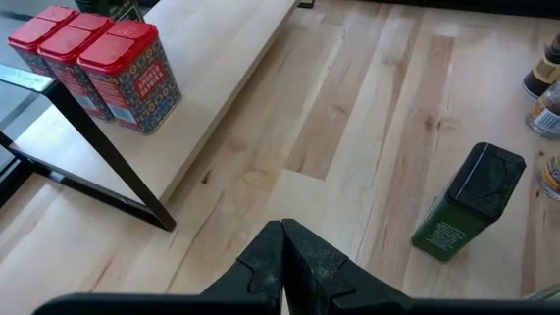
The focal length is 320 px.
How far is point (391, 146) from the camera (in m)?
0.33
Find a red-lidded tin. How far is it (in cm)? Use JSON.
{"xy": [125, 64], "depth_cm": 25.9}
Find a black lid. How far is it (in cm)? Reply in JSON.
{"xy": [484, 182], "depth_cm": 20.3}
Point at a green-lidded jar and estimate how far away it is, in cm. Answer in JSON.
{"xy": [467, 209], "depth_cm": 19.8}
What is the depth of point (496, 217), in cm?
19.1
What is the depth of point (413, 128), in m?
0.34
